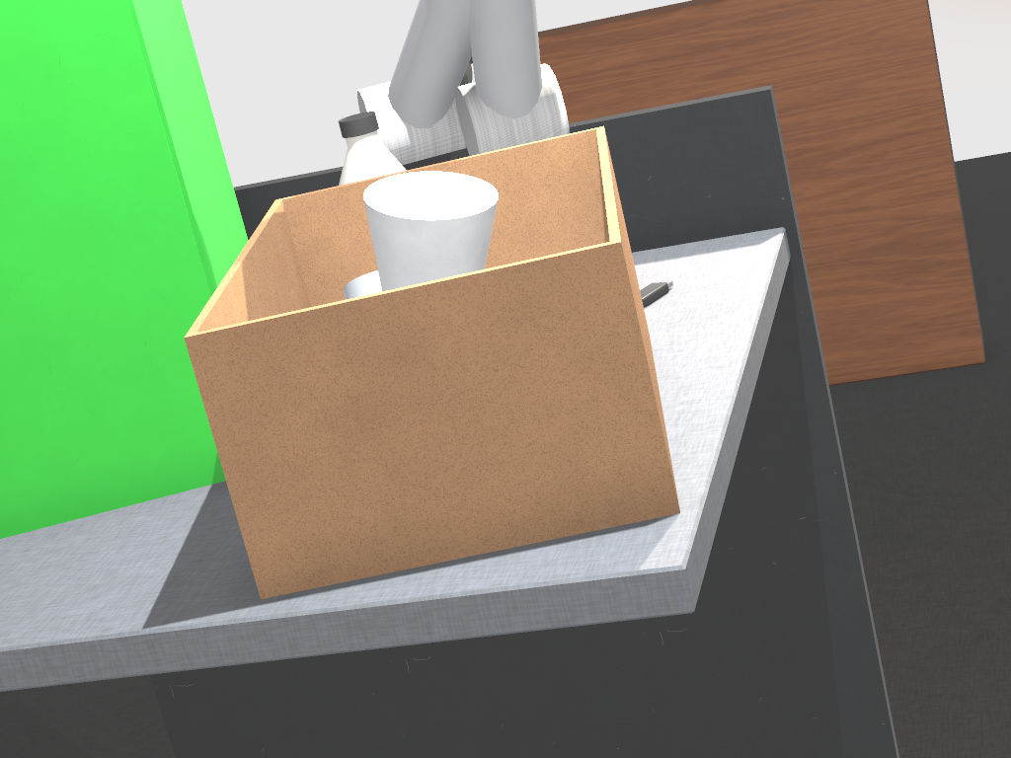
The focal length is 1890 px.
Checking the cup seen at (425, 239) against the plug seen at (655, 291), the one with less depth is the cup.
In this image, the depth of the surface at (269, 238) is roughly 137 cm.
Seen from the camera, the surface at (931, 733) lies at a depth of 255 cm.
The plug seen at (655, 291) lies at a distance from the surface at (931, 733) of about 121 cm.
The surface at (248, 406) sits 111 cm from the camera.
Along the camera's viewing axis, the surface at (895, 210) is 381 cm out.
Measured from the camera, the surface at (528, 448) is 111 cm away.
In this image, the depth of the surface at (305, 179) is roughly 179 cm.
